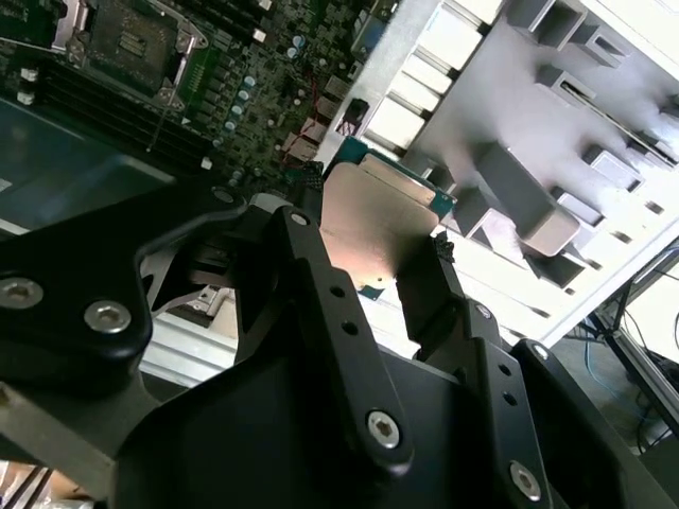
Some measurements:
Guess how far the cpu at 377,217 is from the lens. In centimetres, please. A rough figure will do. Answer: Approx. 15 centimetres.
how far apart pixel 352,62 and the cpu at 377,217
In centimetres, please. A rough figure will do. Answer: Approx. 23 centimetres.
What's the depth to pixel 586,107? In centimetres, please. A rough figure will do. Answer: Approx. 36 centimetres.
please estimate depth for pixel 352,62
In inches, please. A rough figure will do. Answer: Approx. 13 inches.
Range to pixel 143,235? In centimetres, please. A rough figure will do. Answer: Approx. 8 centimetres.
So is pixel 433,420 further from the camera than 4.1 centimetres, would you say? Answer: Yes.
